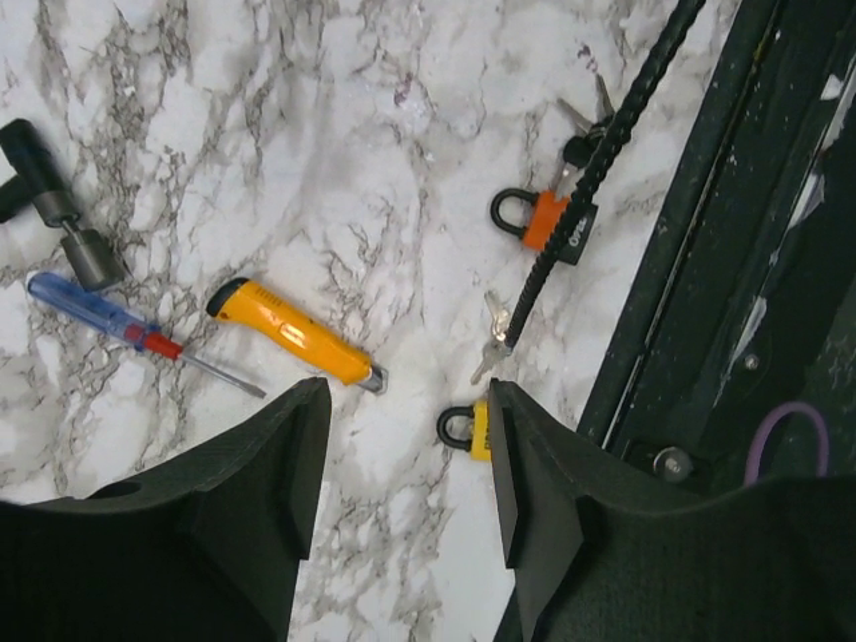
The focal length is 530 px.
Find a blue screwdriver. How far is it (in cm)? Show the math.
Location: (102, 314)
Edge pixels: (30, 278), (263, 397)
Apparent size = √((263 - 30)² + (397 - 278)²) = 262 px
Real size ≈ 19.3 cm
Distance = focal length · real size / apparent size = 530 · 19.3 / 262 = 39.0 cm
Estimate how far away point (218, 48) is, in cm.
37.3
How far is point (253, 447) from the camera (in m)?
0.093
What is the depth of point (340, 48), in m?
0.372
